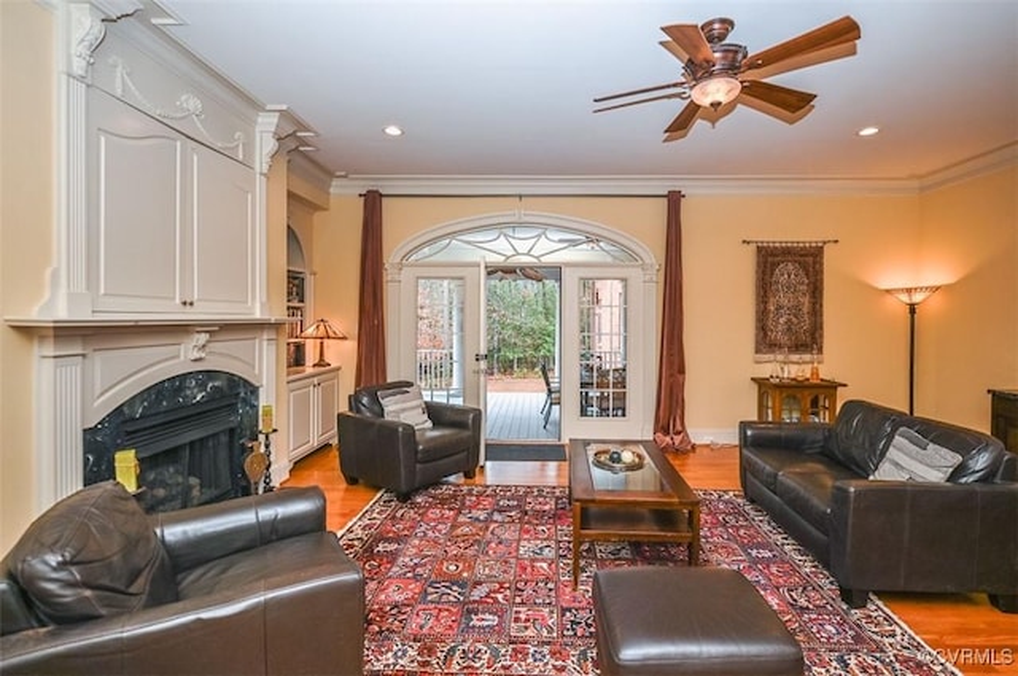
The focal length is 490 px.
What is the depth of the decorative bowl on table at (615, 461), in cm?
320.7
